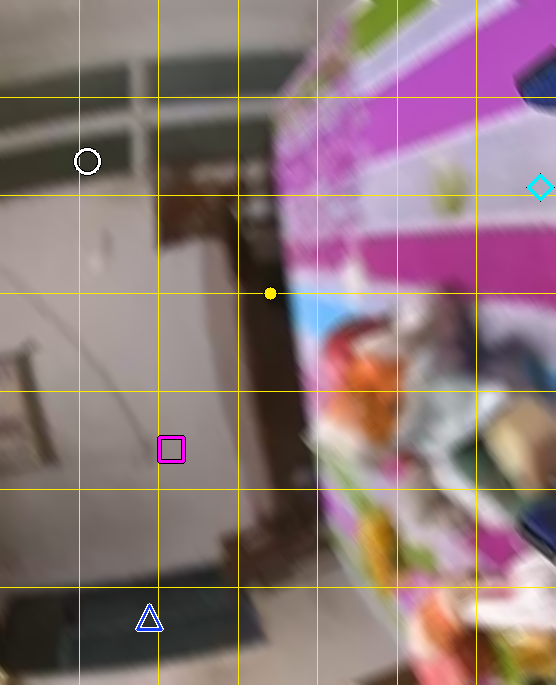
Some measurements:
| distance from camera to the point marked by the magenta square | 2.53m |
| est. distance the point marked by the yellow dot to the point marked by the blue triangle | 1.76m |
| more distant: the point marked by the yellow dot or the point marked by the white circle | the point marked by the white circle |
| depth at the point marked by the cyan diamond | 0.23m |
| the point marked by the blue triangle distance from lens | 2.09m |
